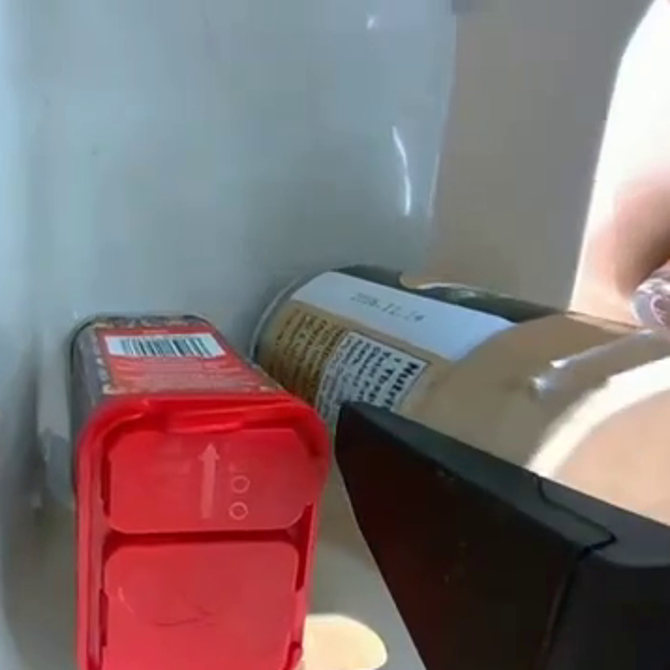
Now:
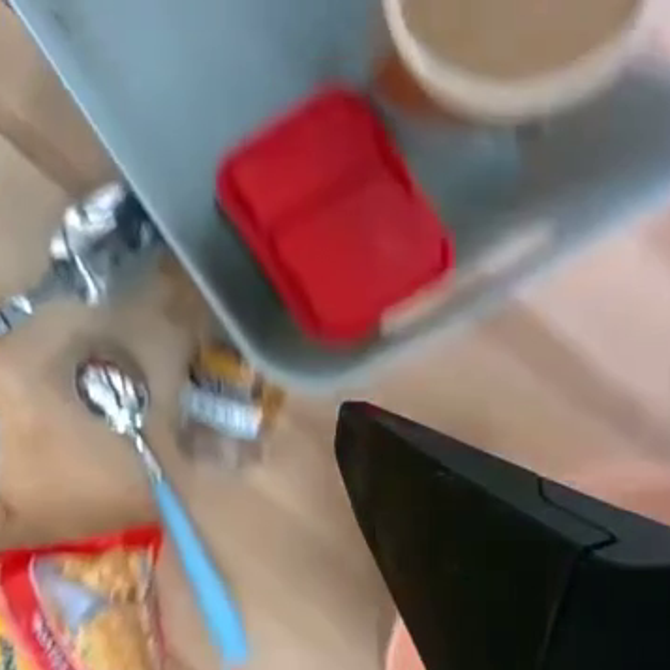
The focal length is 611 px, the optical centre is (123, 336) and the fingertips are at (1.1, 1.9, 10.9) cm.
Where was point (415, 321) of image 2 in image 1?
out of view
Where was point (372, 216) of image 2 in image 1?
[245, 577]
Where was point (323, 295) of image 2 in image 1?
[126, 651]
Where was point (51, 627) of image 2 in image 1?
out of view
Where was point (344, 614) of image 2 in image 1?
out of view
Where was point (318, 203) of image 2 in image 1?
[192, 537]
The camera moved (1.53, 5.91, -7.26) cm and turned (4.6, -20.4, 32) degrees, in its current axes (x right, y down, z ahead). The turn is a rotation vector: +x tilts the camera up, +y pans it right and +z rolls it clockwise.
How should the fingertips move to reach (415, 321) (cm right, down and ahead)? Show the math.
Same point in image 1: out of view, so can't triangulate
Depth ≈ 17.9 cm
Right of the camera = (x − centre x) × depth / focal length = (415 − 123) × 17.9 / 611 = 8.6 cm
Down from the camera = (y − centre y) × depth / focal length = (321 − 336) × 17.9 / 611 = -0.4 cm
From the fingertips = (right, down, depth) − fingertips = (8.6, -0.4, 17.9) − (1.1, 1.9, 10.9) = (7.5, -2.3, 7.0) cm
Is that point where the fingertips would close? no
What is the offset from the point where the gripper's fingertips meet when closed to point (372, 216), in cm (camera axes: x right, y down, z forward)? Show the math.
Same point in image 1: (245, 577)
Lens distortion: small
Corrected for the turn = (245, 577) rotated by (-4.6, 20.4, -32) degrees = (659, 492)
Shift in x = 659 − 372 = 287 px
Pixels from centre = 659 − 123 = 536 px
Depth = (focal length × move right − pixels from centre × move ahead) / shift = (611 × 1.53 − 536 × (-7.26)) / 287 = (934.83 − (-3891.36)) / 287 = 4826.19 / 287 = 16.8 cm
Right of the camera = (x − centre x) × depth / focal length = (372 − 123) × 16.8 / 611 = 6.8 cm
Down from the camera = (y − centre y) × depth / focal length = (216 − 336) × 16.8 / 611 = -3.3 cm
From the fingertips = (right, down, depth) − fingertips = (6.8, -3.3, 16.8) − (1.1, 1.9, 10.9) = (5.7, -5.2, 5.9) cm
Is that point where the fingertips would close? no
